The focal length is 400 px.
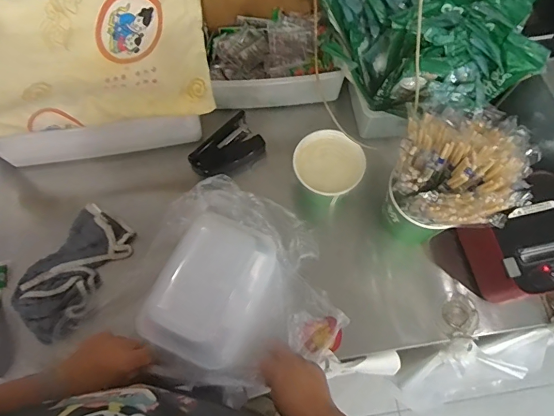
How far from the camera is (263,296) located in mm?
509

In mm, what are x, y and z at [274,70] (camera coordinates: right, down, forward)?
(-4, -239, 697)

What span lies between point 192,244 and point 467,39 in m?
0.392

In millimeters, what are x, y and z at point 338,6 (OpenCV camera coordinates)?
(82, -267, 533)

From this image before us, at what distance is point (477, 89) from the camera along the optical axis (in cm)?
46.7

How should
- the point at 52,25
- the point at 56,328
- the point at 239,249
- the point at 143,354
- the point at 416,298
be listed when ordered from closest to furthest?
the point at 239,249 < the point at 143,354 < the point at 56,328 < the point at 52,25 < the point at 416,298

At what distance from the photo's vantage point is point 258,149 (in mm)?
679

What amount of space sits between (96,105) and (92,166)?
0.185m

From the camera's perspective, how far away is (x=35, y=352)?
0.568m

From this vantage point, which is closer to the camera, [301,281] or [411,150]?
[411,150]

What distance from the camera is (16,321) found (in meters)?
0.564

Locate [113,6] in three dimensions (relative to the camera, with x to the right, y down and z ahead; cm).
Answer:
(-25.2, -30.9, 61.4)

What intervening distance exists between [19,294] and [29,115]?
0.256 meters

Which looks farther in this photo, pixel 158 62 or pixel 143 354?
pixel 158 62

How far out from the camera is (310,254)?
1.938 feet

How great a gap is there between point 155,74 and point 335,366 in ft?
1.610

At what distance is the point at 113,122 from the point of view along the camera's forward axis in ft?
1.854

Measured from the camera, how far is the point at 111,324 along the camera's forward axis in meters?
0.544

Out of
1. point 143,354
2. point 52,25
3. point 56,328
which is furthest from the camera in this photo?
point 52,25

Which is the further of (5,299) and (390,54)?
(5,299)

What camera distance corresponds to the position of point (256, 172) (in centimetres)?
67.7

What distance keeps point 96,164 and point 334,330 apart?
48.1 cm

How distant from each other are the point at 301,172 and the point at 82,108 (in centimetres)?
31.9
